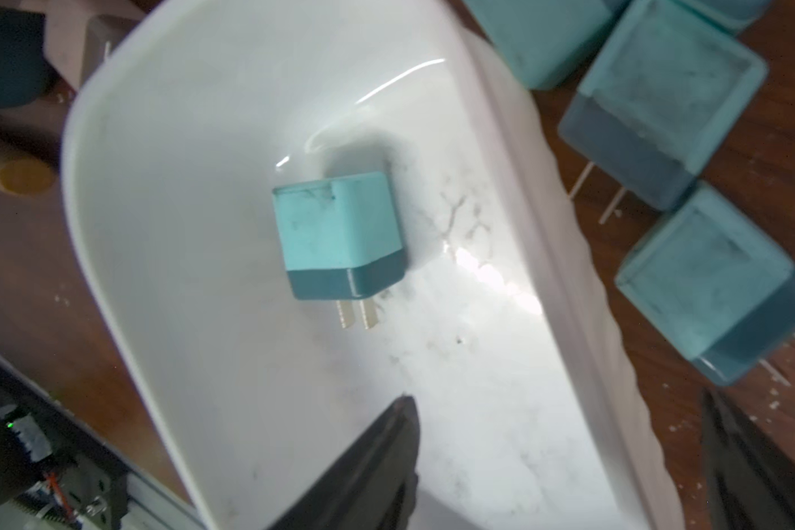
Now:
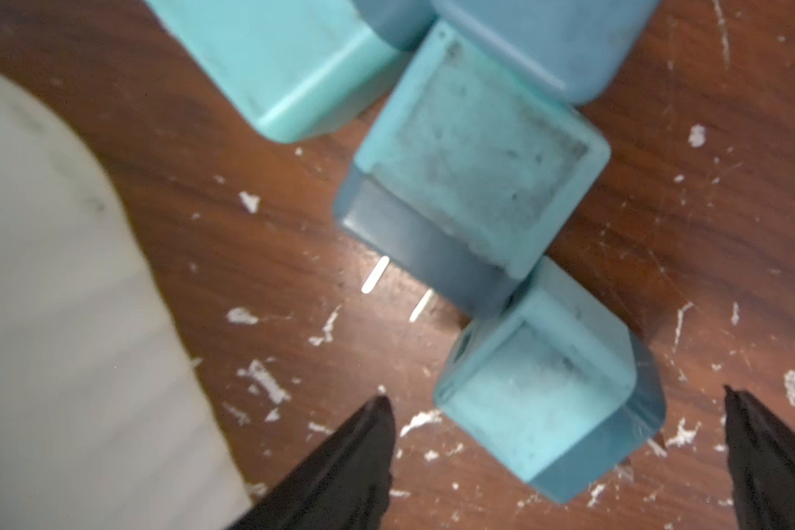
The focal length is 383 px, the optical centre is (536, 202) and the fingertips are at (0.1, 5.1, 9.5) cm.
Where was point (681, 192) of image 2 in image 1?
out of view
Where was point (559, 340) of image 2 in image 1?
[725, 225]
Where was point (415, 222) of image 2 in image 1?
[618, 130]
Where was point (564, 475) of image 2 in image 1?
[729, 352]
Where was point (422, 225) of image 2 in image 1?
[623, 132]
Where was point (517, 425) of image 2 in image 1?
[688, 303]
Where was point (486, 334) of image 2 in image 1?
[663, 224]
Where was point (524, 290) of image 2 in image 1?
[694, 190]
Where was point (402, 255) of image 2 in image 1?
[605, 157]
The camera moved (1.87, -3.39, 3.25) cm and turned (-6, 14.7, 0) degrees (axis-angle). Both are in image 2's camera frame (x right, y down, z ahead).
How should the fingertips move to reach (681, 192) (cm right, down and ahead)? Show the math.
Same point in image 1: out of view, so can't triangulate
Depth ~ 9.9 cm
Right of the camera = (x - centre x) * depth / focal length = (681 - 536) * 9.9 / 383 = 3.7 cm
Down from the camera = (y - centre y) * depth / focal length = (192 - 202) * 9.9 / 383 = -0.3 cm
Offset = (right, down, depth) - fingertips = (3.7, -0.3, 9.9) - (0.1, 5.1, 9.5) = (3.6, -5.4, 0.4) cm
Would closing now pinch that exact spot? no
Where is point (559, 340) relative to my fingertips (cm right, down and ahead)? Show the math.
Same point in image 1: (725, 225)
Lens distortion: small
With the camera's turn undone = (725, 225) rotated by (6, -14.7, 0) degrees = (614, 184)
Parallax in y = 184 - 340 = -156 px
Pixels from centre = 184 - 202 = -18 px
Depth = (focal length * move down - pixels from centre * move ahead) / parallax = (383 * (-3.39) - (-18) * 3.25) / (-156) = (-1298.37 - (-58.5)) / (-156) = -1239.87 / (-156) = 7.9 cm
Right of the camera ~ 0.5 cm
Down from the camera ~ 2.7 cm
Offset = (right, down, depth) - fingertips = (0.5, 2.7, 7.9) - (0.1, 5.1, 9.5) = (0.4, -2.4, -1.6) cm
Would closing now pinch that exact spot? no
